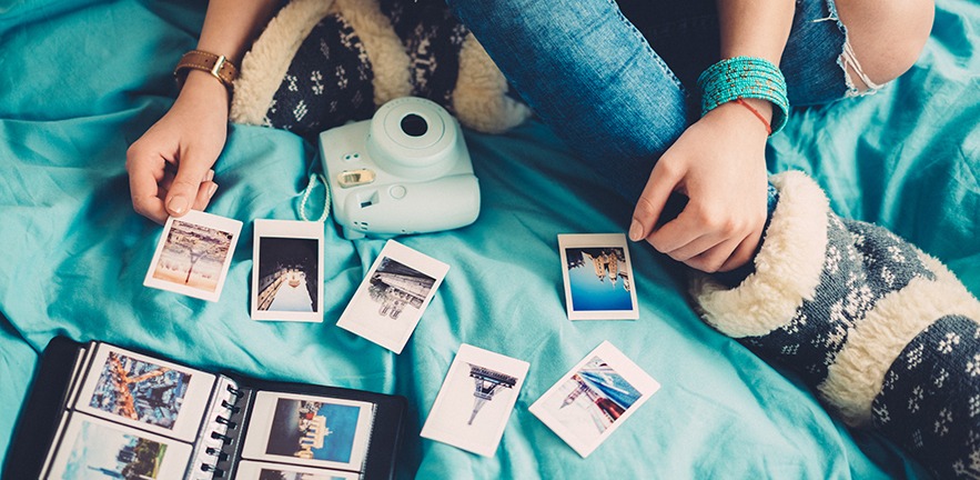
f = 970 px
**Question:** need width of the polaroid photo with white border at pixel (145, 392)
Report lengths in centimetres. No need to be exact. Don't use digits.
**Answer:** five centimetres

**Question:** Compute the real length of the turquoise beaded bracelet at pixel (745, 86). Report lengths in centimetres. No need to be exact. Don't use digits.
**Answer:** six centimetres

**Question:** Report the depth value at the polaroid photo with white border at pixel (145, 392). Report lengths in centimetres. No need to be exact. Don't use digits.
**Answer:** sixty-seven centimetres

